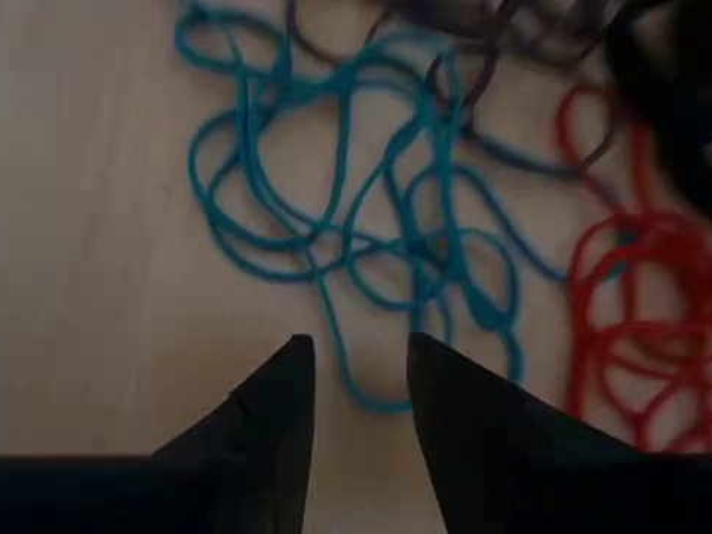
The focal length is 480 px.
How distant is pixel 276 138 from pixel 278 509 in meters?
0.095

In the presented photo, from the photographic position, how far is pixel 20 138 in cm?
11.3

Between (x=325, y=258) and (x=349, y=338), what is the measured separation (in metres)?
0.022

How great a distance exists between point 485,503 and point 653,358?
9.8cm

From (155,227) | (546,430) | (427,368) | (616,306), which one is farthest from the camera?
(616,306)

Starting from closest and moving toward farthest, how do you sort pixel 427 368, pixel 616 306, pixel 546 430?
pixel 546 430, pixel 427 368, pixel 616 306

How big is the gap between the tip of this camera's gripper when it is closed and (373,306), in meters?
0.019

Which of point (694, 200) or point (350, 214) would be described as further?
point (694, 200)

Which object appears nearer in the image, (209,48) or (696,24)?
(209,48)

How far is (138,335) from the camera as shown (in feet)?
0.366

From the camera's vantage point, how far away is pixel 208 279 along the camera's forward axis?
0.118 meters

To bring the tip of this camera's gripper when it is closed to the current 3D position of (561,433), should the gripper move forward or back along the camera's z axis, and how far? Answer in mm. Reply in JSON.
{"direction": "back", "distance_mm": 45}

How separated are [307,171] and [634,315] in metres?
0.102

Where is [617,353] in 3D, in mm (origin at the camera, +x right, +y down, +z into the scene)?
(74, 25, 140)

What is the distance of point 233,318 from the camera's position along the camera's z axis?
0.118 meters

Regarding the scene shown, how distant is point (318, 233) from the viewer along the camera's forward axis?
0.126 meters

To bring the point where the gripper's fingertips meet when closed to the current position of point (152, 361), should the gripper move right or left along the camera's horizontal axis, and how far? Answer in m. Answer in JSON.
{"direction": "left", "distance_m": 0.051}

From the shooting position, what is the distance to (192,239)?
0.119 m

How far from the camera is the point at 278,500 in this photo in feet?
0.202

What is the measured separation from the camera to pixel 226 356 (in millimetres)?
115

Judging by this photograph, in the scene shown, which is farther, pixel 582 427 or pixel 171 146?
pixel 171 146

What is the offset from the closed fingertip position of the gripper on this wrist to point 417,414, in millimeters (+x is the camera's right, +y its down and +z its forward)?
(11, 10, -10)

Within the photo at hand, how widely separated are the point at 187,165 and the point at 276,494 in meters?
0.089

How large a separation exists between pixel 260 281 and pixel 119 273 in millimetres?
34

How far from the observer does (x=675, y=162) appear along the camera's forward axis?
5.95 inches

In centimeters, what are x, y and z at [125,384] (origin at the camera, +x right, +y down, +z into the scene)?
(-5.4, 2.8, 10.9)

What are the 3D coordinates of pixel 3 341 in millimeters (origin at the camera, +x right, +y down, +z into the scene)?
(-81, 17, 104)
